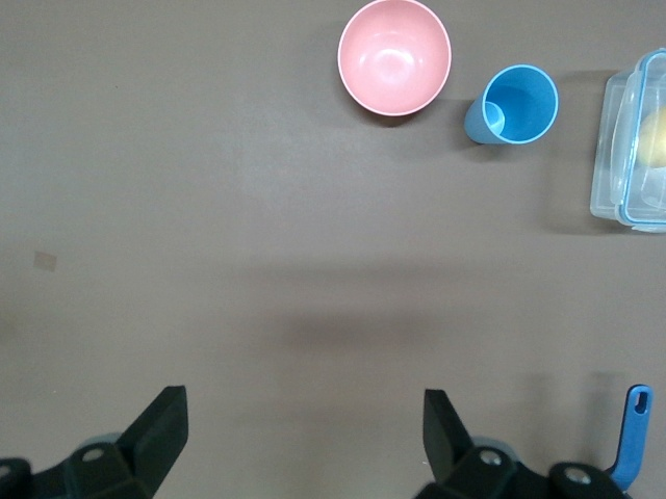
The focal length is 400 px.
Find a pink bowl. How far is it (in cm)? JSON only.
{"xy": [393, 51], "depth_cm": 51.4}
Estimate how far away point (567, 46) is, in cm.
53.0
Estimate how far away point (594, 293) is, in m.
0.57
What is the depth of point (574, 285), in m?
0.57
